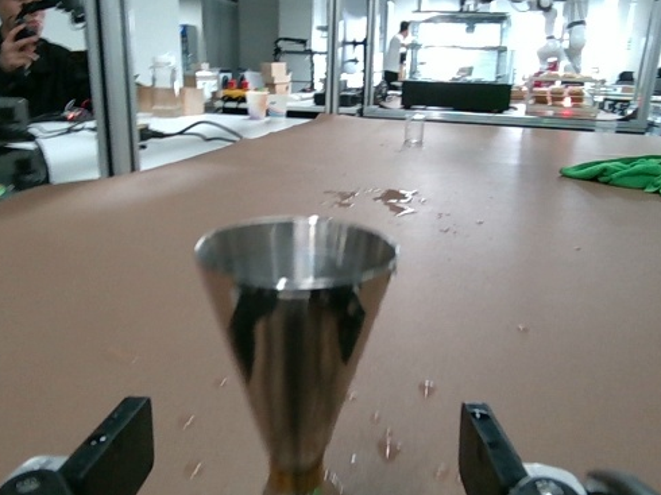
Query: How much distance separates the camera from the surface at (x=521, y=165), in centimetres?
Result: 97.0 cm
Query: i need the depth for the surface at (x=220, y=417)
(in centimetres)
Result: 24.6 cm
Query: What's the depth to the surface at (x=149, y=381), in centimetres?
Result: 27.3 cm
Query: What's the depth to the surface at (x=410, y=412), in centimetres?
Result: 25.4 cm
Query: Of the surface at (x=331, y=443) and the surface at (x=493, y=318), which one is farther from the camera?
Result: the surface at (x=493, y=318)
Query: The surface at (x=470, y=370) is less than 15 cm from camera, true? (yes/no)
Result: no
